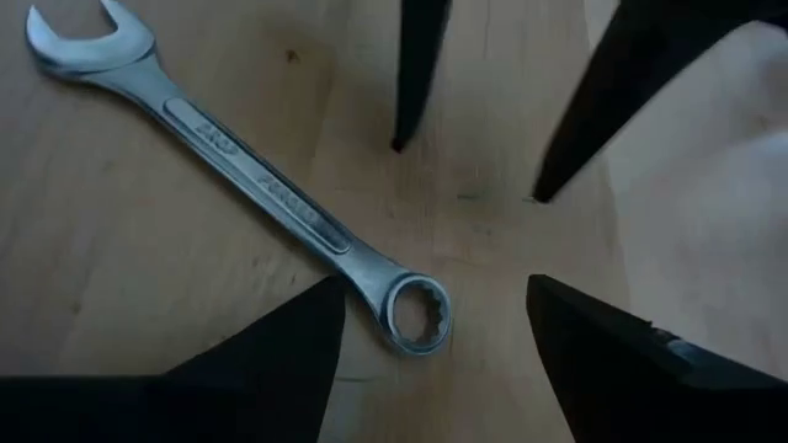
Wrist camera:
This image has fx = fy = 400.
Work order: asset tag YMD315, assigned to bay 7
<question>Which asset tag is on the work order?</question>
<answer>YMD315</answer>
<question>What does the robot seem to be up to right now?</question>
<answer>Apparently reaching to grasp a wrench.</answer>
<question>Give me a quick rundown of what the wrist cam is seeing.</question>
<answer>A silver metal combination wrench lies diagonally on a light wood surface, open end at the upper left and ring end near the middle. Dark gripper parts come in from the bottom corners and the top right. The lighting is fairly dim.</answer>
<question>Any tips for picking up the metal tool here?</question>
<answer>Grip across the narrow handle, near its middle.</answer>
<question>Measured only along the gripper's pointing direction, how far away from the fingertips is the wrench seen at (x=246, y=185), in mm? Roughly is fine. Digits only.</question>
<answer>7</answer>
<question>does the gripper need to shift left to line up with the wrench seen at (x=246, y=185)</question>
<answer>yes</answer>
